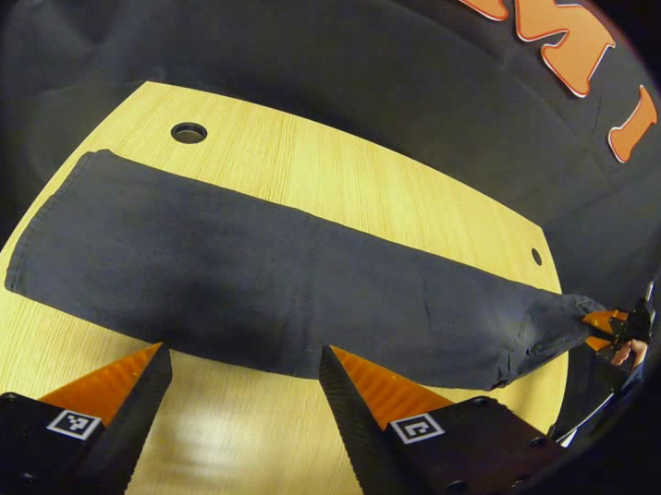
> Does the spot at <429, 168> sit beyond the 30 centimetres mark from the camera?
yes
